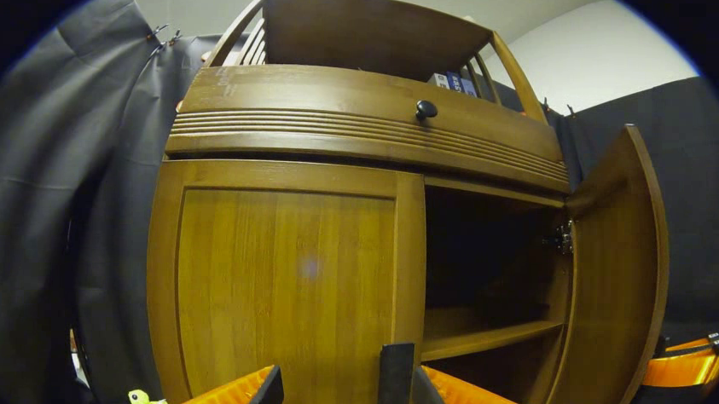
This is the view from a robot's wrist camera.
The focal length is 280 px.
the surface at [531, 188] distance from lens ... 32.9 cm
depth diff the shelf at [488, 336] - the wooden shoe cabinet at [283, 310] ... 7.8 cm
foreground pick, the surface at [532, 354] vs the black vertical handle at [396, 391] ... the black vertical handle at [396, 391]
